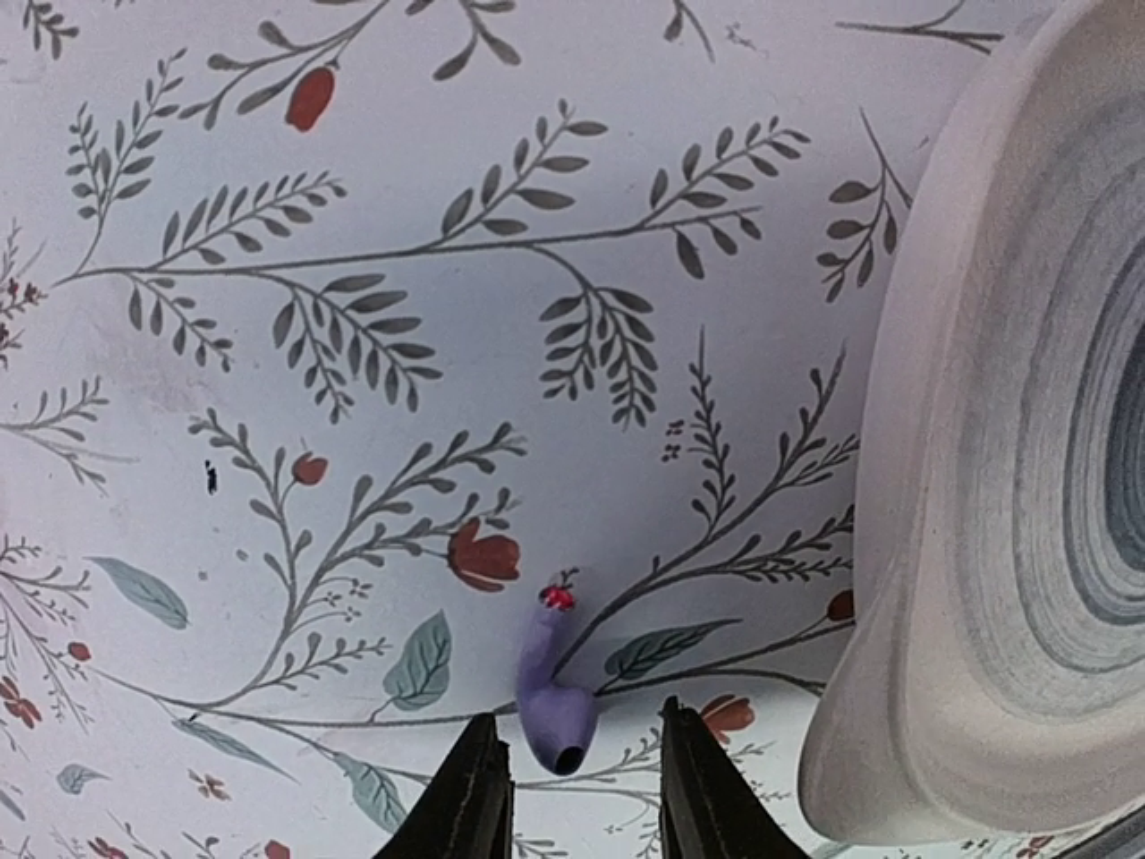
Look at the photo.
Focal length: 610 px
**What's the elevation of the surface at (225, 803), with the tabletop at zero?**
0.0 cm

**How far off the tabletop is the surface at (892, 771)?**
2.8 cm

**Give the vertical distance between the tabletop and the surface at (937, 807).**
2.7 cm

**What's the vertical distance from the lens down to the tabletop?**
9.1 cm

